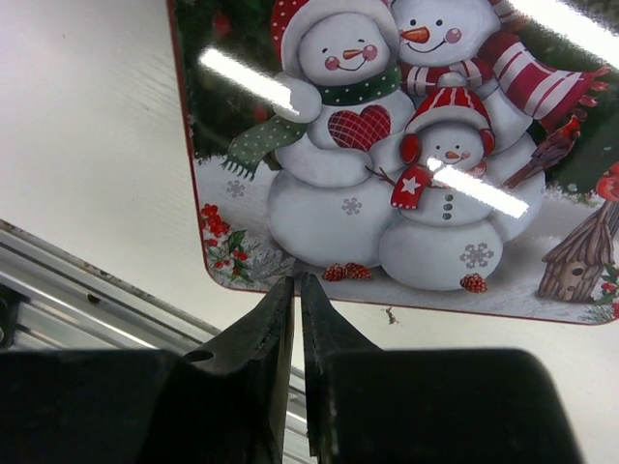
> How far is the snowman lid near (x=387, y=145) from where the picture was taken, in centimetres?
Estimated at 12.6cm.
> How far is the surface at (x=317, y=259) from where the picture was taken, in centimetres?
Estimated at 15.2cm.
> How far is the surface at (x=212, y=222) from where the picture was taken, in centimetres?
Estimated at 15.1cm.
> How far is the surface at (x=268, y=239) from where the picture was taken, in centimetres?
Estimated at 15.1cm.
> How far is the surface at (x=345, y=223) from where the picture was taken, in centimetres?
Estimated at 14.3cm.
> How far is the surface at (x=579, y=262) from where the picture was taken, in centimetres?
Estimated at 13.8cm.
